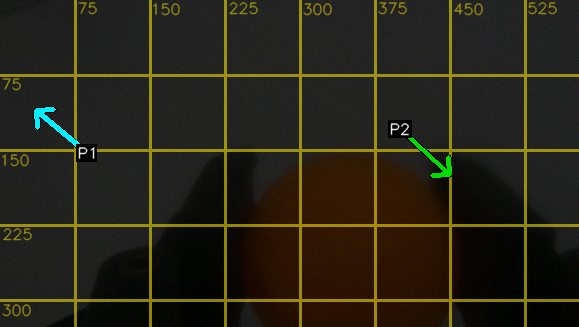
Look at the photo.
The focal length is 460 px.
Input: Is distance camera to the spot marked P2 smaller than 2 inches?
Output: No
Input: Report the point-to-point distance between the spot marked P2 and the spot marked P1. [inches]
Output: 8.1
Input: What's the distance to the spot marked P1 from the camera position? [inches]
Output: 8.8
